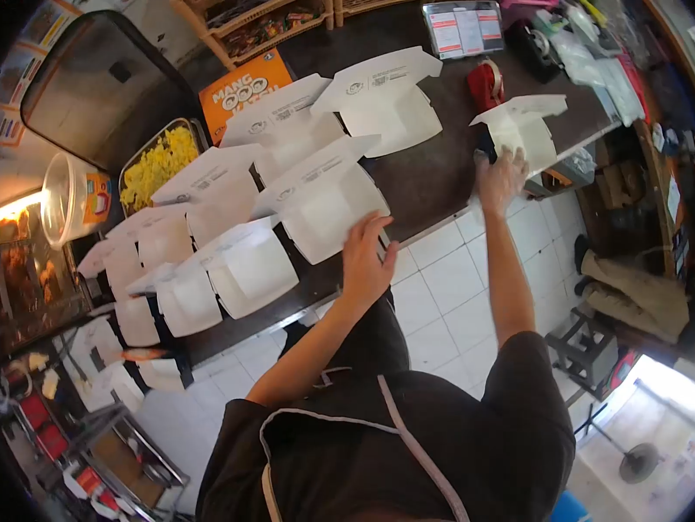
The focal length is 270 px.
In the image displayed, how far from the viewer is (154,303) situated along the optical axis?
555mm

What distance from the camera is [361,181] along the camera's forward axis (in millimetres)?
532

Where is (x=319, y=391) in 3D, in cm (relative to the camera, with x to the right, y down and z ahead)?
(-4.5, 19.7, 37.1)

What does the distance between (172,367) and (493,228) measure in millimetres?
997

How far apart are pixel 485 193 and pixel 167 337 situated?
2.608 ft

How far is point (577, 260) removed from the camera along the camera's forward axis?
4.379 feet

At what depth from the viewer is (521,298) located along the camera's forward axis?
0.350 meters

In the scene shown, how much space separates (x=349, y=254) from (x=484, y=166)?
32.4cm

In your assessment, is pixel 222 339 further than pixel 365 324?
No

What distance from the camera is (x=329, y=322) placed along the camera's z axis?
392 mm

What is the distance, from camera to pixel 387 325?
67.3 centimetres

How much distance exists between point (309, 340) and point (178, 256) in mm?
510

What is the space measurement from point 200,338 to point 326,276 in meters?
0.350

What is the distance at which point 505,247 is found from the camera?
1.274 feet

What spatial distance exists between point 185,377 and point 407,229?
0.708 meters

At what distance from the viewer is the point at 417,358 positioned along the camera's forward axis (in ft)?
4.878

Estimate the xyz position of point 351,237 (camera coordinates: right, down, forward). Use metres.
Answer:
(0.006, -0.036, 0.420)

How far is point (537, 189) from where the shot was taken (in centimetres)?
119.6

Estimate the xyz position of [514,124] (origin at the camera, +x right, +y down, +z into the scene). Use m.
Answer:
(0.426, -0.352, 0.520)

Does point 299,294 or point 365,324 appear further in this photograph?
point 365,324
